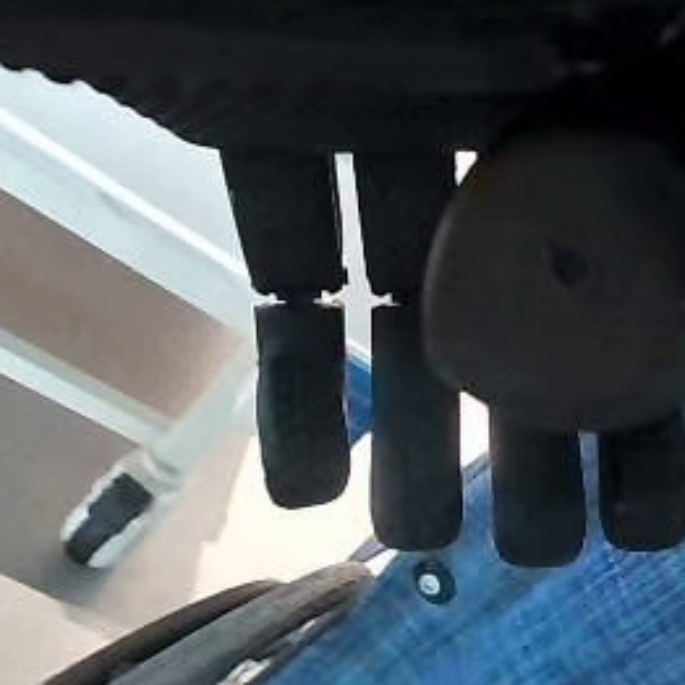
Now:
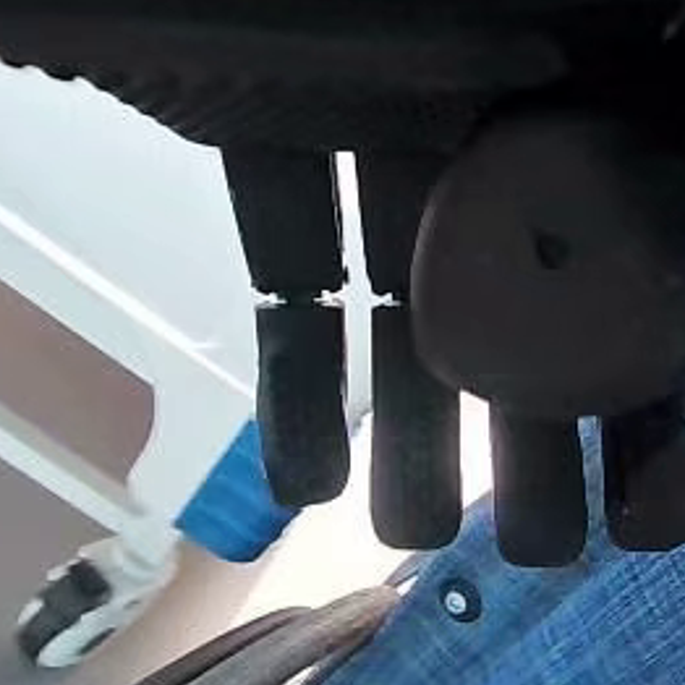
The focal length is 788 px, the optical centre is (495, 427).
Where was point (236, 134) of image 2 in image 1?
on the gripper
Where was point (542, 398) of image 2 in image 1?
on the gripper
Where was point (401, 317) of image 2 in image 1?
on the gripper
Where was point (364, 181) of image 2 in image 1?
on the gripper
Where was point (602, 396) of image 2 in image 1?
on the gripper
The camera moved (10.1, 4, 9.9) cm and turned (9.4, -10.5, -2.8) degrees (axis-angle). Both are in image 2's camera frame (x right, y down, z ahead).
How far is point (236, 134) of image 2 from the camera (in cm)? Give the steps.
Match in image 1: it moves with the camera, so can't triangulate
Estimated depth ≈ 7.3 cm
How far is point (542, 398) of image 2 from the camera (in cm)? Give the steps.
Match in image 1: it moves with the camera, so can't triangulate
Estimated depth ≈ 7.9 cm
